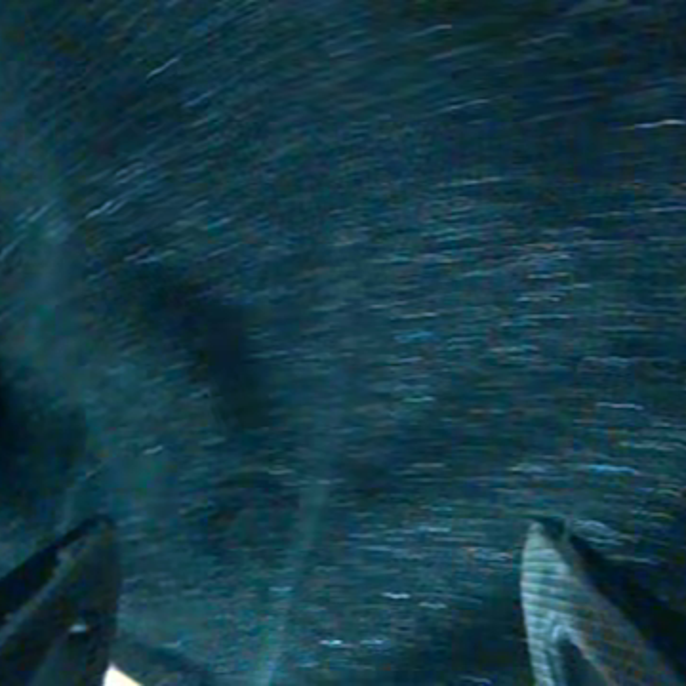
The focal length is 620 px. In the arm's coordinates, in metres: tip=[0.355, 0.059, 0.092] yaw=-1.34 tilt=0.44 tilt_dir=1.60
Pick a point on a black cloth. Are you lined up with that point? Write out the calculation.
Black cloth: pixel (322, 284)
Where the gripper would land: (471, 356)
Error right in the image ≈ -0.049 m
Error up in the image ≈ 0.016 m
Image right, in the arm's axes = (cos(yaw), sin(yaw)) = (cos(-1.34), sin(-1.34)) = (0.229, -0.973)
Image up, in the arm's axes = (-sin(yaw), cos(yaw)) = (0.973, 0.229)
Move = error right · image right + error up · image up = -0.049 · (0.229, -0.973) + 0.016 · (0.973, 0.229) = (0.004, 0.051) m
New position = tip + move = (0.355, 0.059) + (0.004, 0.051) = (0.359, 0.110) m
Length of the move = √(0.004² + 0.051²) = 0.051 m
Lined up (within 0.02 m)? 0.051 ≥ 0.02, so no
